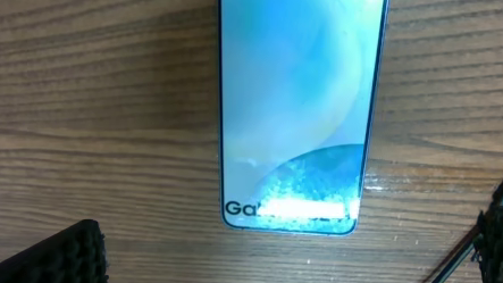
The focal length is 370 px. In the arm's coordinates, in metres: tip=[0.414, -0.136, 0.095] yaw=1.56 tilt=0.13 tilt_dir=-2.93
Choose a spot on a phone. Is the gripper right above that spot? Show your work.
Phone: pixel (304, 75)
Where the gripper would land: (286, 117)
Error right in the picture ≈ 0.008 m
Error up in the picture ≈ 0.022 m
Picture right, in the arm's axes = (cos(yaw), sin(yaw)) = (cos(1.56), sin(1.56)) = (0.011, 1.000)
Picture up, in the arm's axes = (-sin(yaw), cos(yaw)) = (-1.000, 0.011)
Move = error right * picture right + error up * picture up = 0.008 * (0.011, 1.000) + 0.022 * (-1.000, 0.011) = (-0.022, 0.008) m
Goal = tip + move = (0.414, -0.136) + (-0.022, 0.008) = (0.392, -0.128) m
Distance to move = sqrt((-0.022)^2 + 0.008^2) = 0.023 m
Lined up (within 0.02 m)? 0.023 >= 0.02, so no
